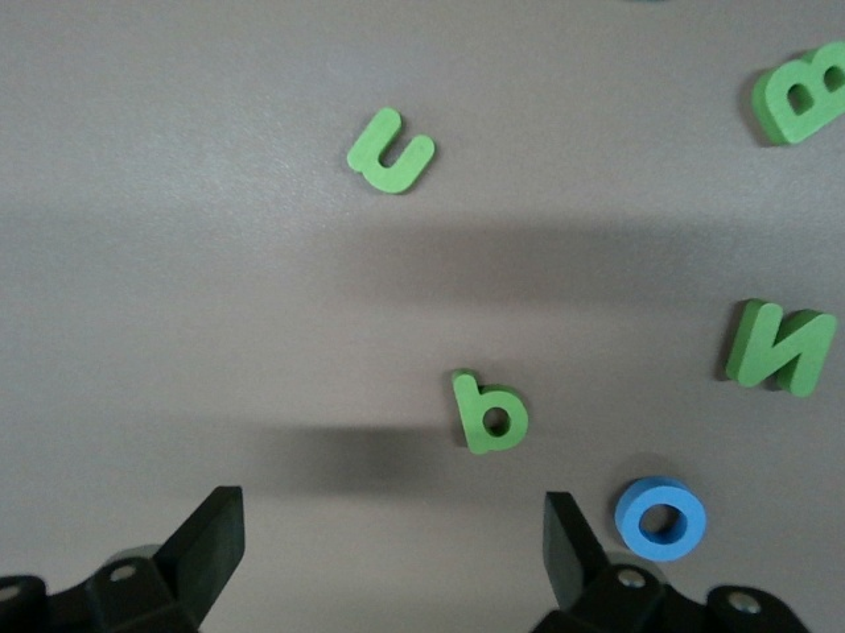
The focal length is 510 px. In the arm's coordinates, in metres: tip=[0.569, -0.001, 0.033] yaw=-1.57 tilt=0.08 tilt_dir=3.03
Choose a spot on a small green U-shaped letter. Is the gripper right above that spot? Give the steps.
Small green U-shaped letter: pixel (394, 178)
Where the gripper would land: (401, 462)
Gap right in the image: about 0.001 m
Gap up in the image: about 0.108 m
Image right, in the arm's axes = (cos(yaw), sin(yaw)) = (cos(-1.57), sin(-1.57)) = (0.001, -1.000)
Image up, in the arm's axes = (-sin(yaw), cos(yaw)) = (1.000, 0.001)
Move = gap right * image right + gap up * image up = 0.001 * (0.001, -1.000) + 0.108 * (1.000, 0.001) = (0.108, -0.001) m
Goal = tip + move = (0.569, -0.001) + (0.108, -0.001) = (0.677, -0.002) m
Distance to move = sqrt(0.108^2 + (-0.001)^2) = 0.108 m
Lined up (within 0.02 m)? 0.108 >= 0.02, so no
